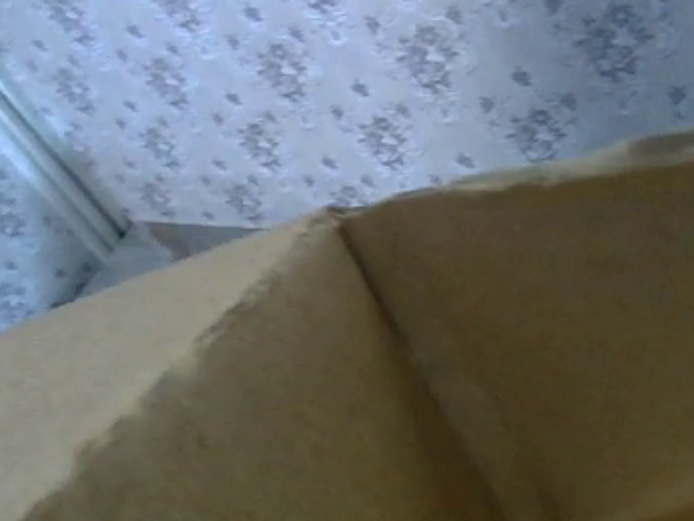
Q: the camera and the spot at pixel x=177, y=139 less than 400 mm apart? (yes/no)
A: no
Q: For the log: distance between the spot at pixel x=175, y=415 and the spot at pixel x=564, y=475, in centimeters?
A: approx. 4.2 cm
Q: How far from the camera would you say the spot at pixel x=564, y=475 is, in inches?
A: approx. 3.1 in
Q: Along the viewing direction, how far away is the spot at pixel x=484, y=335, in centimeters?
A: approx. 7.3 cm
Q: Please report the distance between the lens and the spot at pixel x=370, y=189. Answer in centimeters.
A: approx. 62.3 cm
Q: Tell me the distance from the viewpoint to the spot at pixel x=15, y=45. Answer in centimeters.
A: approx. 68.3 cm
